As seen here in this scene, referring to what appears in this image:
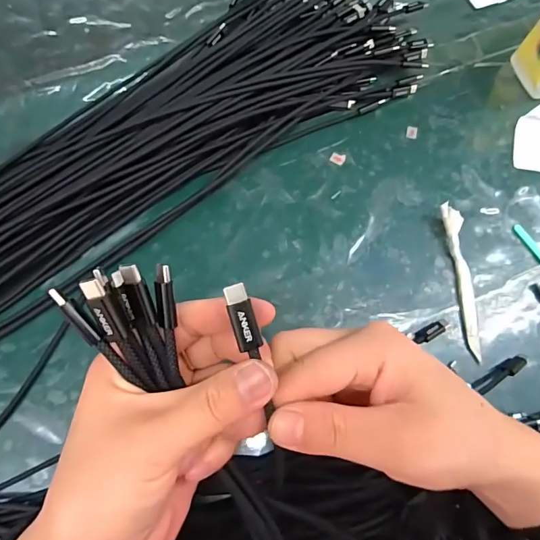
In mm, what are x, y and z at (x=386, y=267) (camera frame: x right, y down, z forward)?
(96, -3, 327)

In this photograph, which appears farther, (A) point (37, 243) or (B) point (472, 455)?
(A) point (37, 243)

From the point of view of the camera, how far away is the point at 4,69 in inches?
15.65

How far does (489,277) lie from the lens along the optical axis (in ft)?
1.05

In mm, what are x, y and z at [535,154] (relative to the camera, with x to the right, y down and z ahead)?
(240, -105, 343)

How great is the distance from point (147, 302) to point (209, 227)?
0.604ft

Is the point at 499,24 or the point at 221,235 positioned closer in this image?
the point at 221,235

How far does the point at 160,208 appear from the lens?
0.35 metres

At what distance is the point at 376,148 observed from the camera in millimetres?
353

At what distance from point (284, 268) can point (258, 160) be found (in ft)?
0.34

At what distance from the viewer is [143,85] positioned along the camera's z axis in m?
0.37

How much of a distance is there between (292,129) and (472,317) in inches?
8.83

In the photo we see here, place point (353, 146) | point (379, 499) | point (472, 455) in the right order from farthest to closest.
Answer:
point (353, 146), point (379, 499), point (472, 455)

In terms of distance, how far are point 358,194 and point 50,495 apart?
0.28 m

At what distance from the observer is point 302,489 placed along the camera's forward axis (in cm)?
26.9

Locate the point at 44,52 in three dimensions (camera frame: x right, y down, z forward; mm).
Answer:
(-222, -216, 398)

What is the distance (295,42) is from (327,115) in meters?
0.07

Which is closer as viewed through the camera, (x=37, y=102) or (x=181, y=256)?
(x=181, y=256)

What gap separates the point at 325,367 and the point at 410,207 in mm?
215

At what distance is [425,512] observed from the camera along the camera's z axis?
0.23 metres

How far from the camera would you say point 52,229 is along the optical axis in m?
0.33

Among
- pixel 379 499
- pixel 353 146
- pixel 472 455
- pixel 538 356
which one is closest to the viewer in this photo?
pixel 472 455

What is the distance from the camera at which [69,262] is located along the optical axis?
0.34 meters
